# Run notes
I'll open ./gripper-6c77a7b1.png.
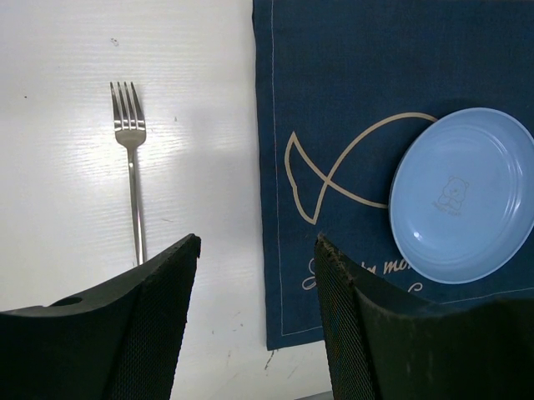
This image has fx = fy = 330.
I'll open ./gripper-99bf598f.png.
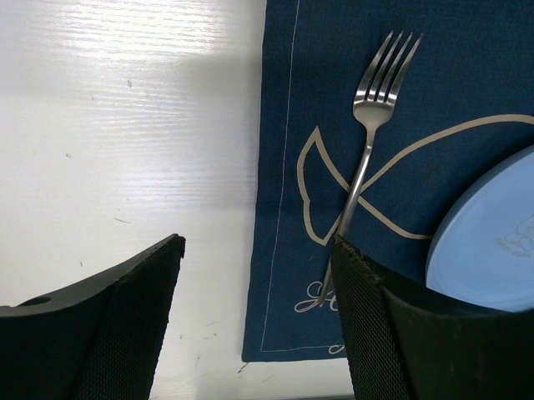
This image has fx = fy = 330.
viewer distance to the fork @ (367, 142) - 21 cm
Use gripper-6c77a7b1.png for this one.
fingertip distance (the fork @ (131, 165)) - 20 cm
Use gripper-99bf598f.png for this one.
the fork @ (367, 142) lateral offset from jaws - 7 cm to the right
